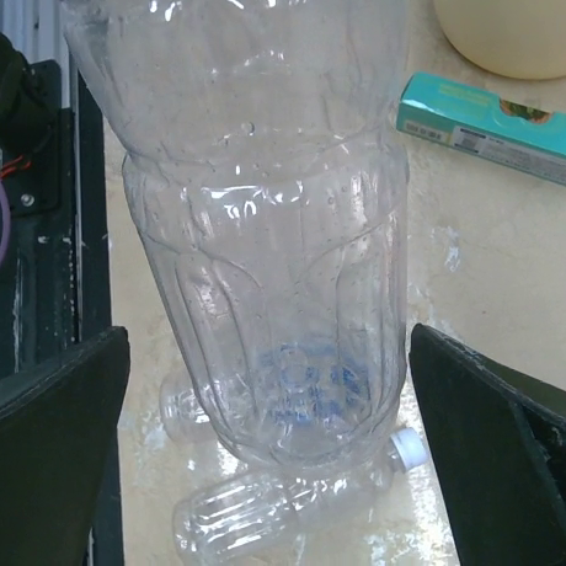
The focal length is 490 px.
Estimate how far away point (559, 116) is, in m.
0.428
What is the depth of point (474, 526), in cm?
10.1
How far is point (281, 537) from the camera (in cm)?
42.1
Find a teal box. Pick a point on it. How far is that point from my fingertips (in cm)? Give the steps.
Where the fingertips would meet: pixel (268, 336), depth: about 14.9 cm
Teal box: pixel (562, 148), depth: about 41.9 cm
Forward = object depth - fingertip depth = 41.9 - 14.9 = 27.0 cm
Right of the fingertips: about 25.5 cm
Down from the fingertips: about -13.2 cm
Total distance = sqrt(forward^2 + right^2 + down^2) = sqrt(27.0^2 + 25.5^2 + (-13.2)^2) = 39.4 cm
